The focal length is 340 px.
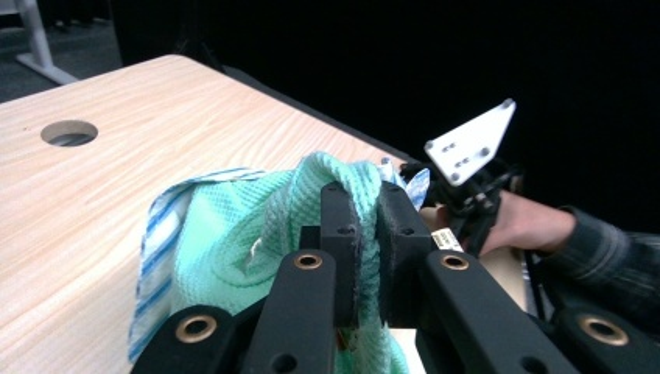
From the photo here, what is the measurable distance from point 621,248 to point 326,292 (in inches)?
15.84

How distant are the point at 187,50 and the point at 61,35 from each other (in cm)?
87.4

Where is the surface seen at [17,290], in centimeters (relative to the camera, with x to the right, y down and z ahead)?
(-22.1, 7.3, 23.8)

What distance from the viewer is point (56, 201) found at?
0.297 meters

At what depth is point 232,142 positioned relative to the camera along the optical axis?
42.7cm

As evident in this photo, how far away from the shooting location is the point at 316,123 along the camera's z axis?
518 mm

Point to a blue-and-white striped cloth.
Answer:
(156, 234)

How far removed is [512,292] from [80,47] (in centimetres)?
220.0

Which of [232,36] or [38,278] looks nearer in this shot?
[38,278]

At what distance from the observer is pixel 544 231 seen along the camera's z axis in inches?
13.58

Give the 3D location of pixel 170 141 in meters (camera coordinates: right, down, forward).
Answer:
(-0.189, -0.055, 0.398)

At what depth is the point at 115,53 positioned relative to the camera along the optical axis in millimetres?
1788

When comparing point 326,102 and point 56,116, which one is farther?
point 326,102

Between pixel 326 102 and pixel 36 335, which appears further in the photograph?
pixel 326 102

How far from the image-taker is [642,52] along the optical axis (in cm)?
74.4

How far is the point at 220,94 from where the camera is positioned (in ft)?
1.650

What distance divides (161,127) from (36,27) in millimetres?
1515

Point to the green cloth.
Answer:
(256,234)

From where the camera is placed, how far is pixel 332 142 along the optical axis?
1.613 feet
